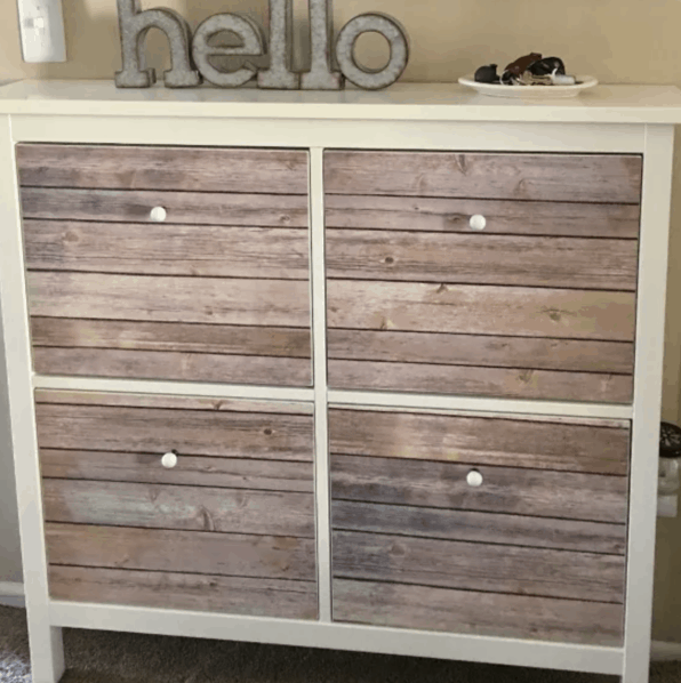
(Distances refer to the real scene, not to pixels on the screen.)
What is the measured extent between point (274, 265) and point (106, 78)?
2.01 feet

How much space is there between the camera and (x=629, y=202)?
69.0 inches

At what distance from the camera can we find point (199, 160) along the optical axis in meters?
1.86

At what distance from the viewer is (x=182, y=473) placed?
2.01 meters

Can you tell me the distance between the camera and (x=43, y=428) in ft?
6.72

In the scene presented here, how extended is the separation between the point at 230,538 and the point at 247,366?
1.05 ft

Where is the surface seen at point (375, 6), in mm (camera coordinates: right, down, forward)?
(63, -602, 2074)

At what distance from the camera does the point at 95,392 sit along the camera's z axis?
79.0 inches

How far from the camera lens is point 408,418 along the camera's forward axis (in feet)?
6.26

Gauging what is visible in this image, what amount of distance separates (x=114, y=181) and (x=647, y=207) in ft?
2.78

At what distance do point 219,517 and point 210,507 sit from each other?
24mm

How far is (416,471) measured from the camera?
75.9 inches

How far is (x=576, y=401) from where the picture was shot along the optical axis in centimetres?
185

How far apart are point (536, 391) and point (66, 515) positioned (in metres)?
0.87

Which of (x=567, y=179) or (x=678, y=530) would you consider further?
(x=678, y=530)

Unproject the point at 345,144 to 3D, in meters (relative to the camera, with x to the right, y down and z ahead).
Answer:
(0.01, -0.31, 1.81)

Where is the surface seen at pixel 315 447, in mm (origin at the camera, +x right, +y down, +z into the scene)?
(-42, 179, 1955)

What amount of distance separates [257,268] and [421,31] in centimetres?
55

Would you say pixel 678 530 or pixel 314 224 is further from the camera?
pixel 678 530

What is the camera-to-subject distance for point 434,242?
1821 mm
